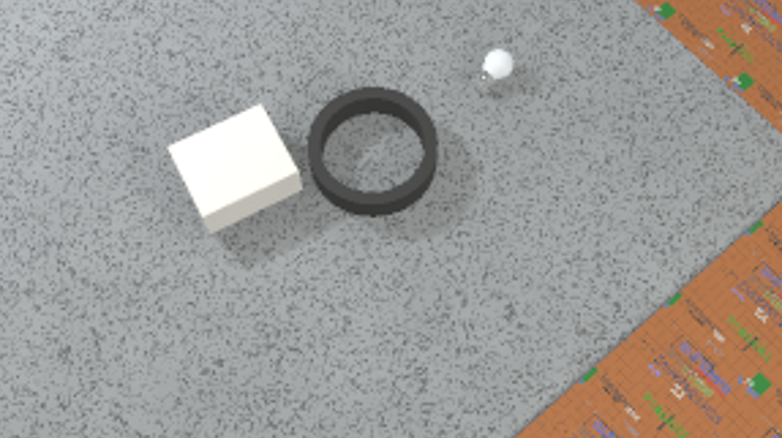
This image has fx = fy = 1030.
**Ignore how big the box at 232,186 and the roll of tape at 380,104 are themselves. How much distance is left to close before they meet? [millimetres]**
10

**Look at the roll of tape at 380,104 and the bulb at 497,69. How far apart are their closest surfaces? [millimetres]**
47

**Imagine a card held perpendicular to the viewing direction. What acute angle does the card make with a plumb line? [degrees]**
68

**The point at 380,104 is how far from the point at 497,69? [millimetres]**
93

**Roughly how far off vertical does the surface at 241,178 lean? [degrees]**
89

